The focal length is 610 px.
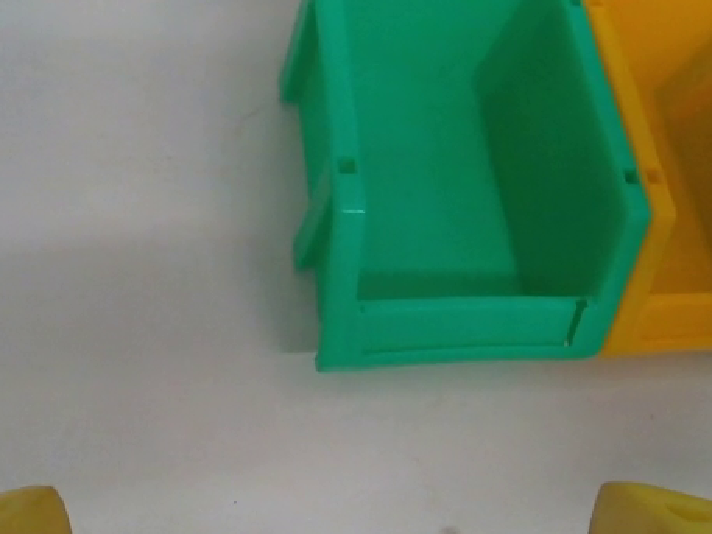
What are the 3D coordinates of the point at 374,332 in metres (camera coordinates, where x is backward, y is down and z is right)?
(-0.225, 0.024, 0.007)

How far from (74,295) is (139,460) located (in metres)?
0.070

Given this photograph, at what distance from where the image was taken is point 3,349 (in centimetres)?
22.1

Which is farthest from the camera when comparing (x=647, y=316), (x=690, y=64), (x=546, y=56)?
(x=690, y=64)

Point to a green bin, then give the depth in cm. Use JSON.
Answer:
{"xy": [466, 167], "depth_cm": 31.5}

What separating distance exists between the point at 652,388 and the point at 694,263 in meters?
0.078

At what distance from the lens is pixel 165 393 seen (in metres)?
0.232

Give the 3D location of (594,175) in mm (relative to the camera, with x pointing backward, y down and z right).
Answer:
(-247, -36, 93)

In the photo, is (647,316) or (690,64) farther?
(690,64)

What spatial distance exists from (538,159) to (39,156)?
21.9cm

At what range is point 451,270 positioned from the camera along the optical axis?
288 millimetres

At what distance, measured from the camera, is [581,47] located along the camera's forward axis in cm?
26.1

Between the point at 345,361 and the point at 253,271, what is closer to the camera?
the point at 345,361

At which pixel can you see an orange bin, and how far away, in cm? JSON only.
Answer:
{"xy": [708, 167], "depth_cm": 34.3}

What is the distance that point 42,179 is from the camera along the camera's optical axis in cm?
25.2

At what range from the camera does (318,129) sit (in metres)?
0.265

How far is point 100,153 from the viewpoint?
0.868 ft

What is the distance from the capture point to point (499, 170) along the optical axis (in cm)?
31.4

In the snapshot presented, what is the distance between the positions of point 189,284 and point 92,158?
7.2 cm
